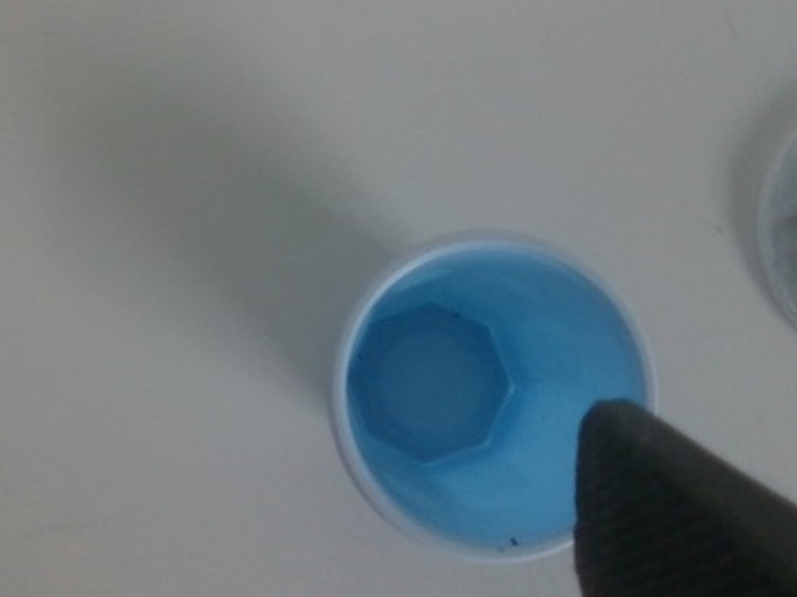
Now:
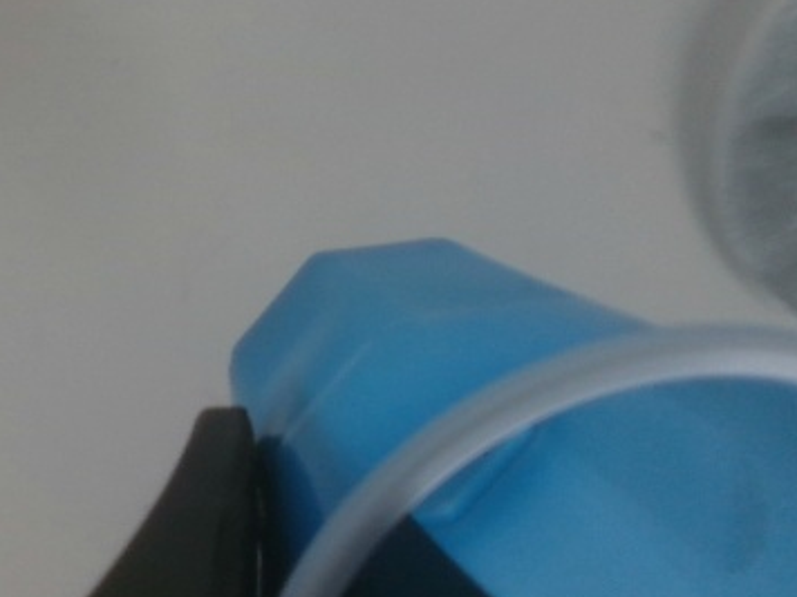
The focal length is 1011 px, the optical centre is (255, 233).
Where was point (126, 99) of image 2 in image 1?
[359, 209]
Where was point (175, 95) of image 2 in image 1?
[391, 206]
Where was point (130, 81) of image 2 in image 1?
[362, 198]
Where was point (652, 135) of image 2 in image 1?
[716, 231]
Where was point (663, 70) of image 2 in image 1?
[718, 188]
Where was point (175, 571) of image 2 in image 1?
on the gripper
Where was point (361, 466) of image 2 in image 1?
on the gripper
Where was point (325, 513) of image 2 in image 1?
on the gripper
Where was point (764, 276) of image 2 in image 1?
out of view
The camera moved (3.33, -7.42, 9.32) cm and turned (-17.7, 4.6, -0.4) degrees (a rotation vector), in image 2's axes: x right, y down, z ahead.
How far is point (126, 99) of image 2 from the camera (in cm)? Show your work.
Match in image 1: (359, 209)
Lens distortion: small
With the camera's turn undone = (359, 209) rotated by (17.7, -4.6, 0.4) degrees = (282, -115)
Parallax in y = -115 − 99 = -214 px
Pixels from centre = -115 − 233 = -348 px
Depth = (focal length × move down − pixels from centre × move ahead) / parallax = (1011 × (-7.42) − (-348) × 9.32) / (-214) = (-7501.62 − (-3243.36)) / (-214) = -4258.26 / (-214) = 19.9 cm
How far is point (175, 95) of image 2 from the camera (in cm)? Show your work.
Match in image 1: (391, 206)
Lens distortion: small
With the camera's turn undone = (391, 206) rotated by (17.7, -4.6, 0.4) degrees = (315, -118)
Parallax in y = -118 − 95 = -213 px
Pixels from centre = -118 − 233 = -351 px
Depth = (focal length × move down − pixels from centre × move ahead) / parallax = (1011 × (-7.42) − (-351) × 9.32) / (-213) = (-7501.62 − (-3271.32)) / (-213) = -4230.3 / (-213) = 19.9 cm
